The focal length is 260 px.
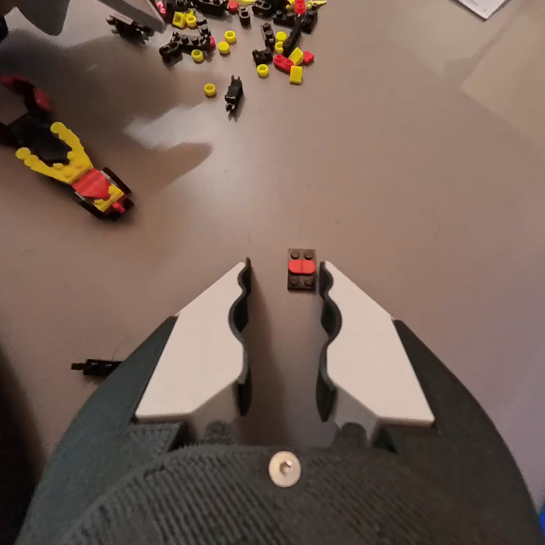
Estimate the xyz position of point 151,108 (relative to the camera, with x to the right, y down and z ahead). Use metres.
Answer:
(-0.081, -0.111, 0.192)

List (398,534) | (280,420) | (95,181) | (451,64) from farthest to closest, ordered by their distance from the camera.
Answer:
(451,64), (95,181), (280,420), (398,534)

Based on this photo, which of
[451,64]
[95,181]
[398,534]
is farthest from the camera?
[451,64]

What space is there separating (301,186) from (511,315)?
0.147 m

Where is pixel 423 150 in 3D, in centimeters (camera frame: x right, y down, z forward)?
(10.3, -8.2, 17.8)

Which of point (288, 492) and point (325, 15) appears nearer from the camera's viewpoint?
point (288, 492)

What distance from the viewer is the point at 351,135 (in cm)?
18.3

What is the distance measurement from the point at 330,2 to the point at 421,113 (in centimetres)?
12.0

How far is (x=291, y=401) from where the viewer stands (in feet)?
0.447

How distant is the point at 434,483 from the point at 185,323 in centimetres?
7.7

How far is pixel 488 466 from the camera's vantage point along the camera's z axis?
0.162 feet

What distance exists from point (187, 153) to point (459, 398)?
191 millimetres

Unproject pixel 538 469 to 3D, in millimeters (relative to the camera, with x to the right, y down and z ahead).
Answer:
(136, 101, 122)

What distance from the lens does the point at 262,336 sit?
0.146 meters

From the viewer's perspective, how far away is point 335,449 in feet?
0.167

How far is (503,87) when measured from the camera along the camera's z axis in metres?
0.191

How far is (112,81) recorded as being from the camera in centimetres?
19.9

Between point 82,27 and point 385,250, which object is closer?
point 385,250

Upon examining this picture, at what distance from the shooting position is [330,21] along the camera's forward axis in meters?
0.211

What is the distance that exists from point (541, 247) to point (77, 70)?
0.332 metres

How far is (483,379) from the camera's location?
0.136 metres

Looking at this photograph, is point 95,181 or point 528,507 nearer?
point 528,507

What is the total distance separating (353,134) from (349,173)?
0.031 m
